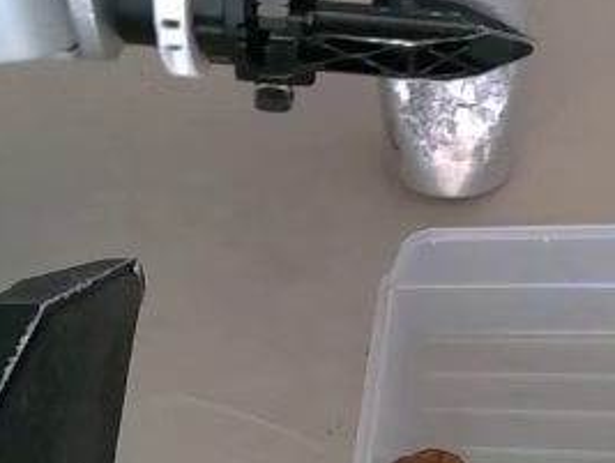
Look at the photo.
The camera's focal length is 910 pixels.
### What's the as-the-crow-flies distance from the jar near [450, 132] to the spot at pixel [19, 12]? [centimetres] Just the number.
14.9

### Could you estimate how far the jar near [450, 132] is from the camera? [centimetres] Just the number.
32.1

### I want the depth gap: how far behind the spot at pixel [551, 376] is the spot at pixel [226, 238]? [centimetres] Just the number.
7.0

### Please tell me the depth of the spot at pixel [19, 12] as seen from the camera. [centimetres] Just the number.
27.9

### which one is more distant the spot at pixel [132, 217] or the spot at pixel [418, 256]
spot at pixel [132, 217]

### How far does the camera sit from the spot at pixel [595, 93]? [centimetres] Just the number.
36.8

### From this vantage point, how far off is the spot at pixel [332, 323]? [centimetres] Just the number.
32.5

